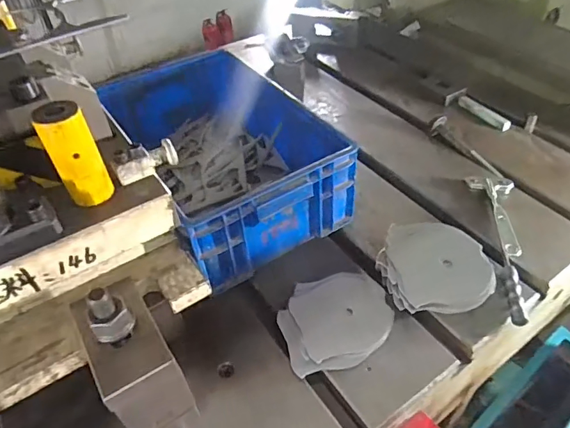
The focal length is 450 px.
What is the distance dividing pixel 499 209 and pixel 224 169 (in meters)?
0.557

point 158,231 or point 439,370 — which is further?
point 439,370

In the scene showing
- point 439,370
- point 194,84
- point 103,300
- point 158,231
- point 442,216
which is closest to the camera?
point 103,300

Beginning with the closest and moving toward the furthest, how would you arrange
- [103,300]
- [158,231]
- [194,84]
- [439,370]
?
[103,300], [158,231], [439,370], [194,84]

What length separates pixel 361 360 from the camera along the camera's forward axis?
650 millimetres

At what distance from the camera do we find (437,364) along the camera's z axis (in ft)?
2.232

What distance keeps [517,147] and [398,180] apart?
332mm

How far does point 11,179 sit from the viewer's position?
56.5 cm

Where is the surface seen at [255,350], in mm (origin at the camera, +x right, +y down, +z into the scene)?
(-44, 209, 693)

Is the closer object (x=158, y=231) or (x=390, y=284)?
(x=158, y=231)

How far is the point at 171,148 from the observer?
613mm

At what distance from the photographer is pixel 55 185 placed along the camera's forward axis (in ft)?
1.964

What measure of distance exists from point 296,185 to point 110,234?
0.930ft

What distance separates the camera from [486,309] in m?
0.750

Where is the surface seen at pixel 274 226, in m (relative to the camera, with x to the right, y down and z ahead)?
(-0.017, 0.021, 0.773)

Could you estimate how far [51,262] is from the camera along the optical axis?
1.811 feet

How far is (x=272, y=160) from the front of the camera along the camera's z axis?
3.191 ft

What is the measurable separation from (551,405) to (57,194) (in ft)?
6.242

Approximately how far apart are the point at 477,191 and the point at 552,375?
1249 mm

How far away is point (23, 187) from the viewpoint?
575 millimetres

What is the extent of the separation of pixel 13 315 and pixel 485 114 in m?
1.047

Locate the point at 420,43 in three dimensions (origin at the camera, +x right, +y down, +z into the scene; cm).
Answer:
(48.6, -61.1, 158.4)

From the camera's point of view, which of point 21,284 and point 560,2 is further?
point 560,2
